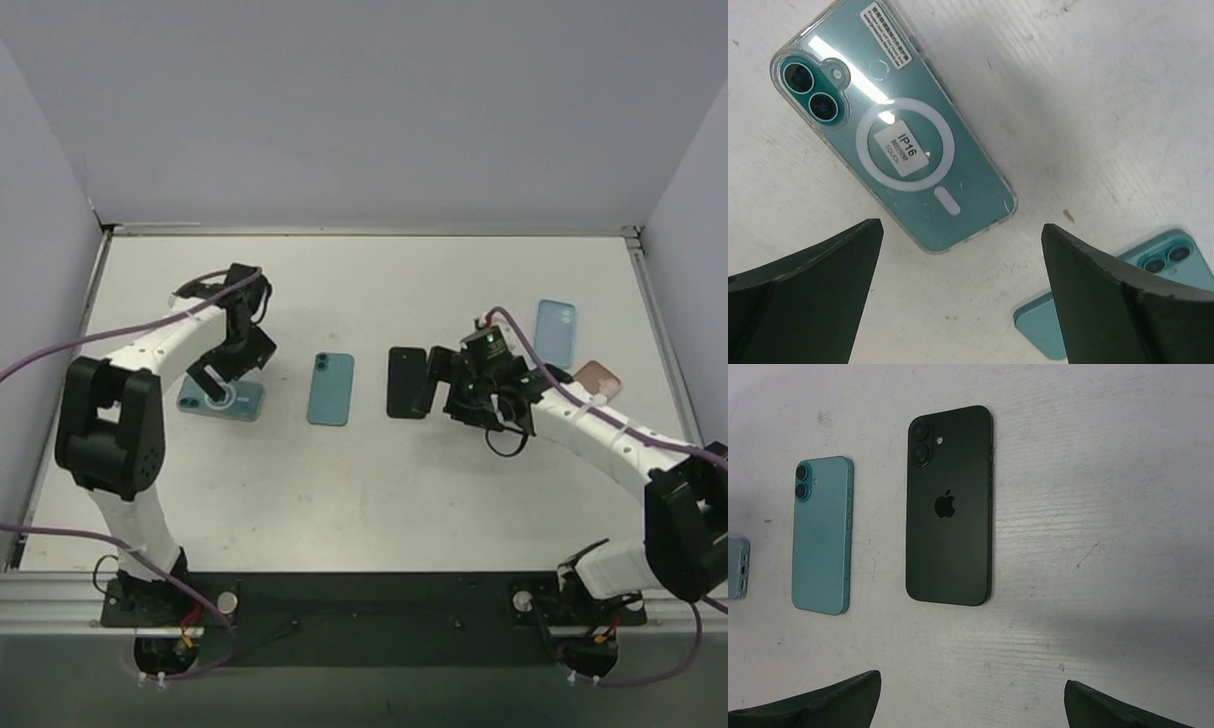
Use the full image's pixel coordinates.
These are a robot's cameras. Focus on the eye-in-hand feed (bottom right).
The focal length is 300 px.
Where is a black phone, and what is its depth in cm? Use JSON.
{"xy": [949, 504], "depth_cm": 20.2}
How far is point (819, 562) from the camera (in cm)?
26.4
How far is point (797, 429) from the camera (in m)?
0.248
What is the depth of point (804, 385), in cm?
23.5
